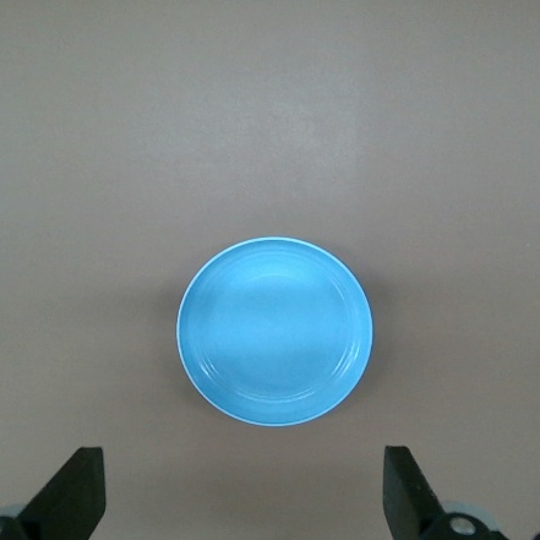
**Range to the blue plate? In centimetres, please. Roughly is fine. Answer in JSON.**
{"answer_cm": 50}

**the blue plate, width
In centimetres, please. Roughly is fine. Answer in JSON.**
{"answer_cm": 20}

